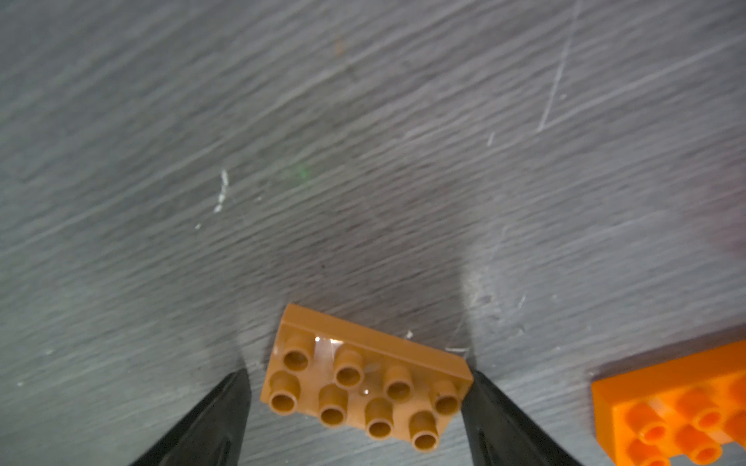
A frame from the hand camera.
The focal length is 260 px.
camera-to-orange brick at (x=348, y=374) distance (cm) = 8.0
gripper-frame in-plane TCP move to the orange brick at (x=348, y=374) (cm; use signs: + is right and down) = (-0.5, -1.6)
